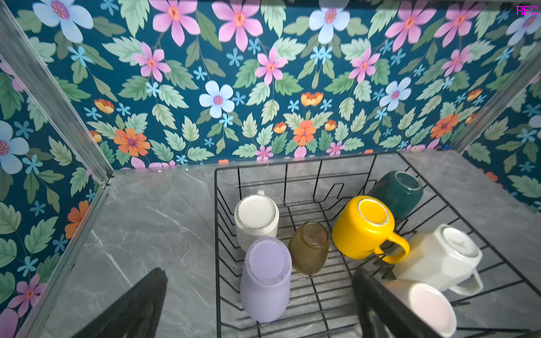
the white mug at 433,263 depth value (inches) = 11.4
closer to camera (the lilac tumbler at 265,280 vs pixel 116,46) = lilac tumbler at 265,280
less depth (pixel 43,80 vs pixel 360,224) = pixel 360,224
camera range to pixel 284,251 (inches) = 9.8
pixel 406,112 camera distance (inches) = 23.1
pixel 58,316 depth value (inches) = 12.3
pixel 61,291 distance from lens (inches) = 13.3
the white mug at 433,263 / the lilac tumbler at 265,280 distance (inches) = 10.5
